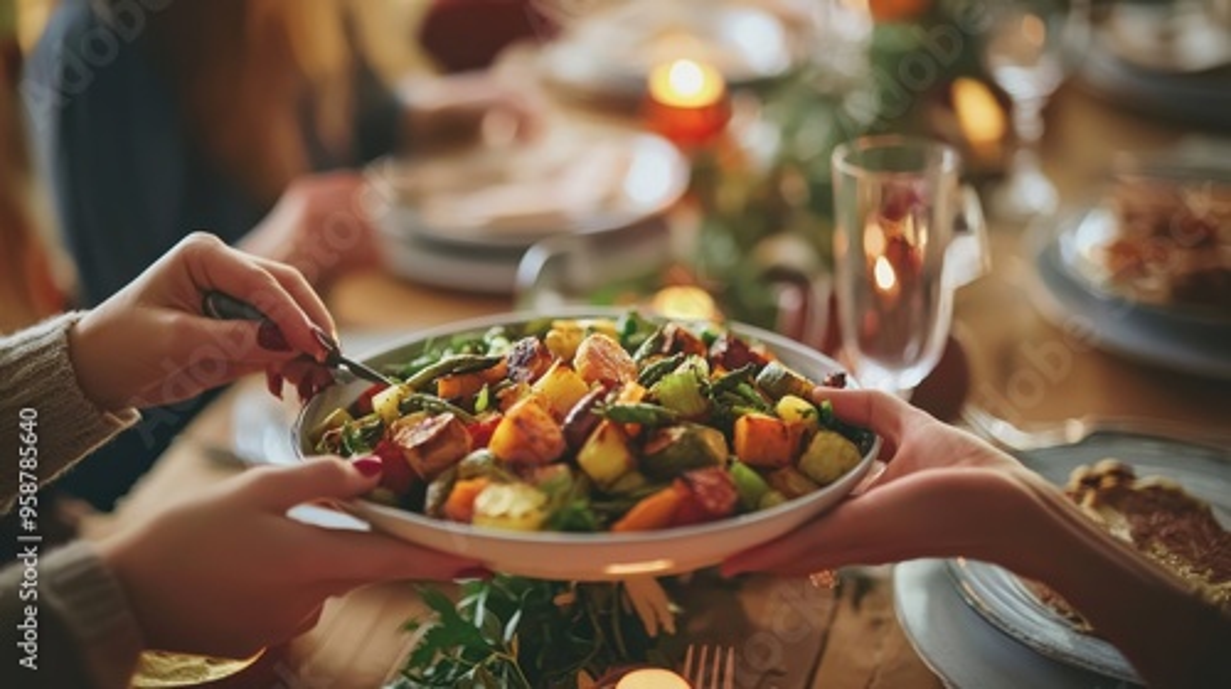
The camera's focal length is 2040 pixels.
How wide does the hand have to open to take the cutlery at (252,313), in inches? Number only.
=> 1.0
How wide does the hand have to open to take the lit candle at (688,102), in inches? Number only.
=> 3.0
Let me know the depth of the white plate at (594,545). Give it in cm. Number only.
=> 96.7
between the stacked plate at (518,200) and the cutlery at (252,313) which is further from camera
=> stacked plate
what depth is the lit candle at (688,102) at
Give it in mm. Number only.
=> 1791
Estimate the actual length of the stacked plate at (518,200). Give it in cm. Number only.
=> 25.4
